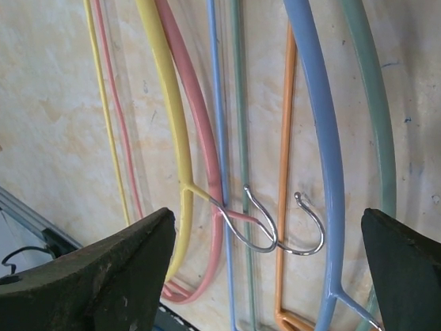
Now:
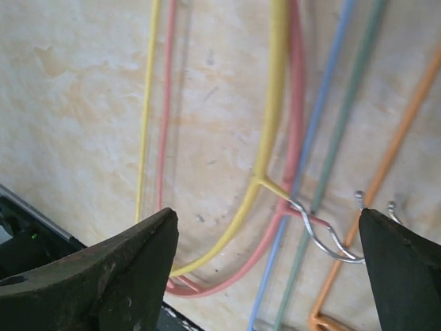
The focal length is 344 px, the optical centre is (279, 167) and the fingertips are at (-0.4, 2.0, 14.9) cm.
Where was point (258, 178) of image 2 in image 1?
[184, 185]
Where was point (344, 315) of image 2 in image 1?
[304, 309]
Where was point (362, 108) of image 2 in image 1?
[254, 111]
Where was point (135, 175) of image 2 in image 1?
[121, 195]
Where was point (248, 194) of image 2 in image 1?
[182, 200]
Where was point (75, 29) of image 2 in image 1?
[58, 80]
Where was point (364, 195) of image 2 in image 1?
[279, 189]
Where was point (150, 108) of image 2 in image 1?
[118, 136]
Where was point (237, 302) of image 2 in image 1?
[222, 305]
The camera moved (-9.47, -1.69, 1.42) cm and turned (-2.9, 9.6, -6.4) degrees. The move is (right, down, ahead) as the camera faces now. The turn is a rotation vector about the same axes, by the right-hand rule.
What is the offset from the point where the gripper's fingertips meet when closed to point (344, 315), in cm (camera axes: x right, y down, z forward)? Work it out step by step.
In image 1: (304, 309)
Lens distortion: small
Without the rotation = (304, 309) rotated by (2.9, -9.6, 6.4) degrees = (232, 288)
Disparity in x = 232 − 344 = -112 px
Pixels from centre = 232 − 279 = -47 px
Depth = (focal length × move right − pixels from centre × move ahead) ÷ disparity = (344 × (-9.47) − (-47) × 1.42) ÷ (-112) = (-3257.68 − (-66.74)) ÷ (-112) = -3190.94 ÷ (-112) = 28.5 cm
Right of the camera = (x − centre x) × depth ÷ focal length = (344 − 279) × 28.5 ÷ 344 = 5.4 cm
Down from the camera = (y − centre y) × depth ÷ focal length = (315 − 167) × 28.5 ÷ 344 = 12.3 cm
From the fingertips = (right, down, depth) − fingertips = (5.4, 12.3, 28.5) − (-0.4, 2.0, 14.9) = (5.8, 10.3, 13.6) cm
Between the fingers? no
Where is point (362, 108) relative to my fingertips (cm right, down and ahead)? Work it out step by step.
In image 1: (254, 111)
Lens distortion: small
Without the rotation = (254, 111) rotated by (2.9, -9.6, 6.4) degrees = (202, 85)
Disparity in x = 202 − 362 = -160 px
Pixels from centre = 202 − 279 = -77 px
Depth = (focal length × move right − pixels from centre × move ahead) ÷ disparity = (344 × (-9.47) − (-77) × 1.42) ÷ (-160) = (-3257.68 − (-109.34)) ÷ (-160) = -3148.34 ÷ (-160) = 19.7 cm
Right of the camera = (x − centre x) × depth ÷ focal length = (362 − 279) × 19.7 ÷ 344 = 4.8 cm
Down from the camera = (y − centre y) × depth ÷ focal length = (108 − 167) × 19.7 ÷ 344 = -3.4 cm
From the fingertips = (right, down, depth) − fingertips = (4.8, -3.4, 19.7) − (-0.4, 2.0, 14.9) = (5.2, -5.4, 4.8) cm
Between the fingers? no
